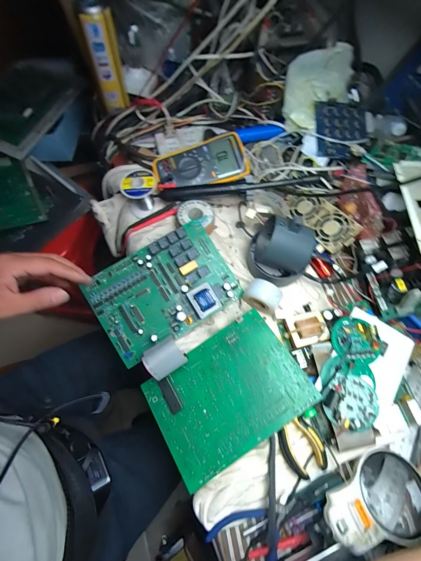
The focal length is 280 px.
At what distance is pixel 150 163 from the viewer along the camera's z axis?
22.09 inches

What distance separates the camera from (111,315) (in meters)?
0.446

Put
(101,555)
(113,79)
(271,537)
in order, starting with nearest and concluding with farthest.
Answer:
(271,537) → (101,555) → (113,79)

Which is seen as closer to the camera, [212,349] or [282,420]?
[282,420]

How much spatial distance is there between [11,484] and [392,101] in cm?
86.0

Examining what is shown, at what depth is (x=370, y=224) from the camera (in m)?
0.449

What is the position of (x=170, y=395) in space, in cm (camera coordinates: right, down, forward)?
(-5.9, 17.2, 41.2)

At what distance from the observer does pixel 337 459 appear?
386mm

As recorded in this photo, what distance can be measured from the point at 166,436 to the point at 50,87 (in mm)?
863

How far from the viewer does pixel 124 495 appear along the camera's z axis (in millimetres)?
470

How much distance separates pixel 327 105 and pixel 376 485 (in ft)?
2.156

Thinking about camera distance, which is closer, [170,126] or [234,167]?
[234,167]

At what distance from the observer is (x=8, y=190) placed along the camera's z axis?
0.635 metres

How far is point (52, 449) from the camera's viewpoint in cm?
37.5

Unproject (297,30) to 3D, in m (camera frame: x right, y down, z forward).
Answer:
(0.174, -0.499, 0.550)

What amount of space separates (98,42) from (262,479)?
77.4cm

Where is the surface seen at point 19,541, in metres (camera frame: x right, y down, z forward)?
(-0.195, 0.266, 0.281)

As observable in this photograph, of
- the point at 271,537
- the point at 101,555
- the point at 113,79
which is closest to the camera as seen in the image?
the point at 271,537

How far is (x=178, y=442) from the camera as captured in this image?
15.33 inches

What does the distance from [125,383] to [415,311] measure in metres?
0.612

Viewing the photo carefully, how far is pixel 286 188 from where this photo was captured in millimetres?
523

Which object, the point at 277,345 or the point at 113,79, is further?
the point at 113,79

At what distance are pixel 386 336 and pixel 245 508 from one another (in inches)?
12.41
